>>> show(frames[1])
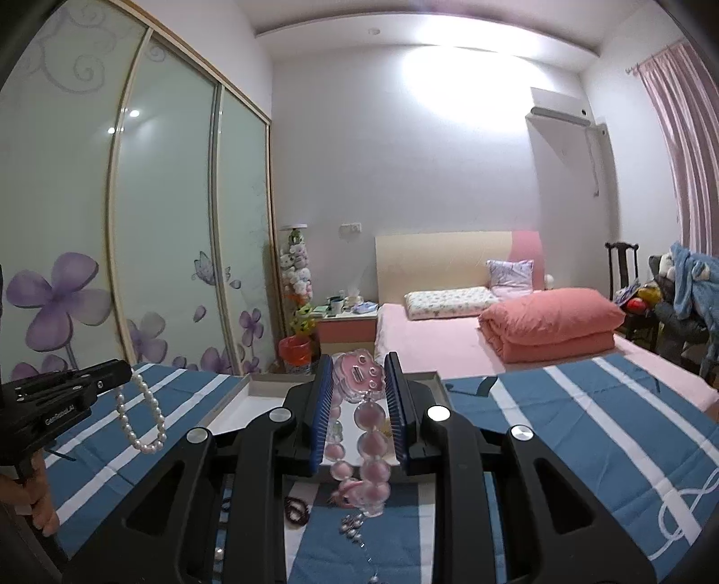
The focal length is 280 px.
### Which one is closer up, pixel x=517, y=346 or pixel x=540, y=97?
pixel x=517, y=346

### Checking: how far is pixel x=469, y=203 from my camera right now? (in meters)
2.12 m

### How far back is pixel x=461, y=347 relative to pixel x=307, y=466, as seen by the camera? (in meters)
1.24 m

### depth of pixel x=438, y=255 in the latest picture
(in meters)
2.15 m

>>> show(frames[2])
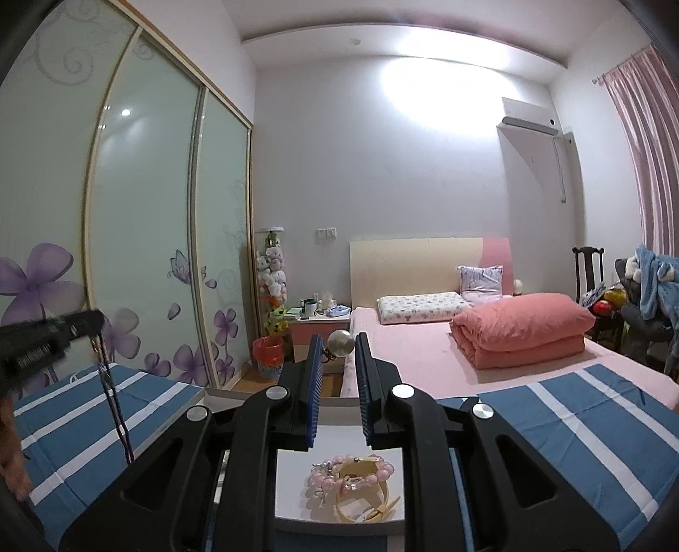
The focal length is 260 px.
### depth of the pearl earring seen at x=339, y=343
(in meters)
0.12 m

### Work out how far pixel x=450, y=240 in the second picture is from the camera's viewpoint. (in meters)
2.06 m

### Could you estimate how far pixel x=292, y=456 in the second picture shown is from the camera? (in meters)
0.25 m

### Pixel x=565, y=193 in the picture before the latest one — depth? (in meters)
1.97 m

